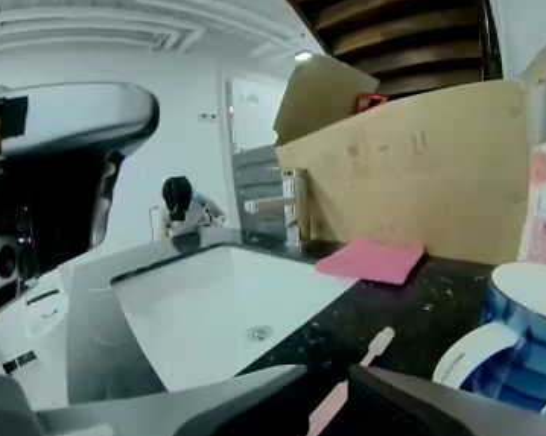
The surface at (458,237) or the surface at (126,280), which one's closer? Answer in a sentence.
The closer one is the surface at (458,237).
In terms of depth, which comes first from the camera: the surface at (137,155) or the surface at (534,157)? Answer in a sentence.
Pretty sure it's the surface at (534,157).
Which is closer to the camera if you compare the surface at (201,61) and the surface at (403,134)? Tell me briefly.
The surface at (403,134), it seems.
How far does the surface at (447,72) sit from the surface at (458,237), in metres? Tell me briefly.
roughly 2.02 m
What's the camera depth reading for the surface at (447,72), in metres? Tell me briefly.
Approximately 1.42 m.
